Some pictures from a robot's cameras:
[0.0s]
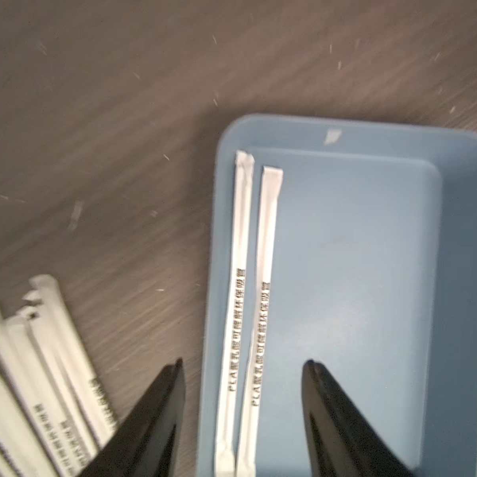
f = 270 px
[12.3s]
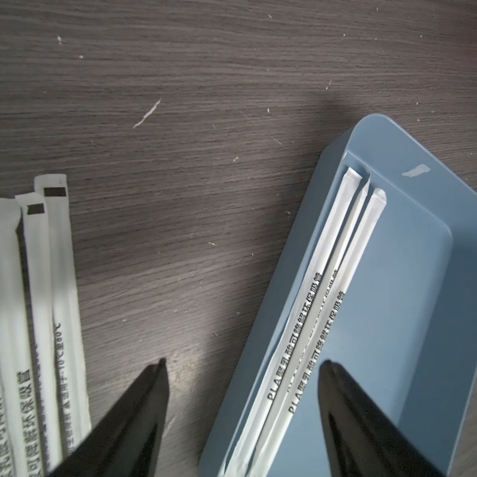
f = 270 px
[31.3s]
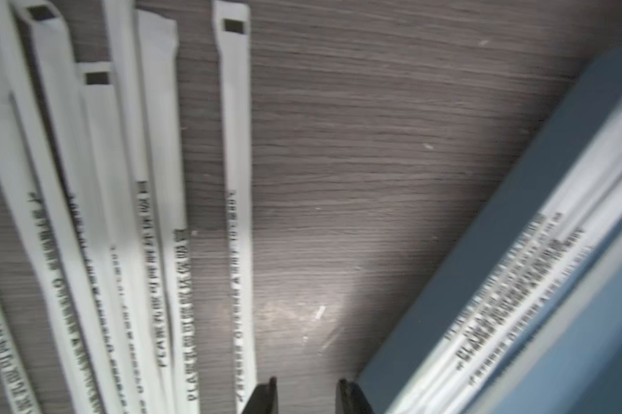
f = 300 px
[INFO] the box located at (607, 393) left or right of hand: right
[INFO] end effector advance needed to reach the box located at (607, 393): 8.1 cm
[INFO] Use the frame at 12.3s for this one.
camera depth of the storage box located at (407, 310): 23.6 cm
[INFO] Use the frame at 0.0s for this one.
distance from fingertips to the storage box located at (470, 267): 18.6 cm
